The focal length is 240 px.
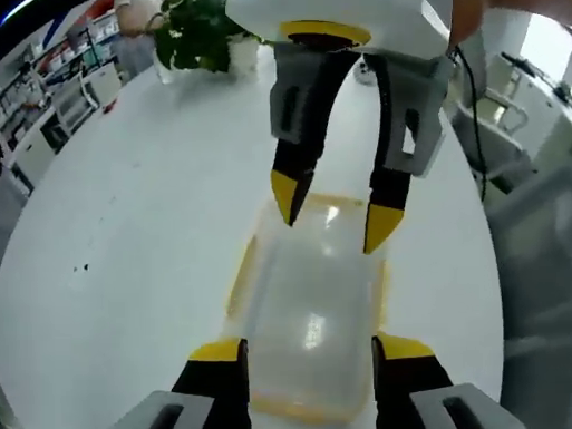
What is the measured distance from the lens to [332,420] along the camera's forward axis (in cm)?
15.3

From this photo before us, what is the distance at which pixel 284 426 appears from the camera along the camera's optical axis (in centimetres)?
15.4

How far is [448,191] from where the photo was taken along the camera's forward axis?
29.4 cm

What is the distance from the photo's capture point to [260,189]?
0.315 metres

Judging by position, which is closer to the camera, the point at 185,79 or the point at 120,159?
the point at 120,159

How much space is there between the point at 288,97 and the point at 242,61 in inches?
19.83

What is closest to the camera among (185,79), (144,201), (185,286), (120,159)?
(185,286)

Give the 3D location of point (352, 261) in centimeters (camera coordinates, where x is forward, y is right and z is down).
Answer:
(24.7, 7.2, 5.1)

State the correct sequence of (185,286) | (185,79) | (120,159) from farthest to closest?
(185,79)
(120,159)
(185,286)

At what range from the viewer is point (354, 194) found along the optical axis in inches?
11.81

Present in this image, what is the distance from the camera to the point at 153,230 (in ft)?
0.958

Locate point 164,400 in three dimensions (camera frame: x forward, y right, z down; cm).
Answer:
(4.9, -4.0, 5.6)

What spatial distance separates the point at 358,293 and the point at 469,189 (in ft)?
0.855

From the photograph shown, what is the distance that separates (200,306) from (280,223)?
0.440ft

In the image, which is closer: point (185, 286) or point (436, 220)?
point (185, 286)

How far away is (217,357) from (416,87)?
147 millimetres

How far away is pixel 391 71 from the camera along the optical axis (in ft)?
0.289

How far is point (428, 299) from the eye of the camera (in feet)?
0.695

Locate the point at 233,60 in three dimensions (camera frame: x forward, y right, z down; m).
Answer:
(0.490, -0.140, -0.382)

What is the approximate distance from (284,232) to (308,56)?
20.0 cm

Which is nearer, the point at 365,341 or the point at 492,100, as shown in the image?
the point at 365,341

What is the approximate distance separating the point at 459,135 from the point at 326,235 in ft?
2.598

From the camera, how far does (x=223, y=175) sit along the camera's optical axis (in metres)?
0.337
